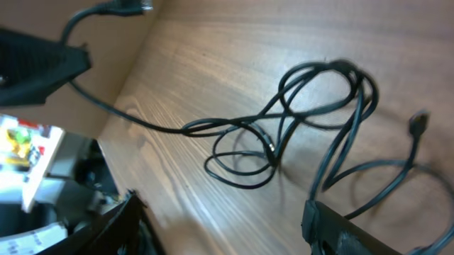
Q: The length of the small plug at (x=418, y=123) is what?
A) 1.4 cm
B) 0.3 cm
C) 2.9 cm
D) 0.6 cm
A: C
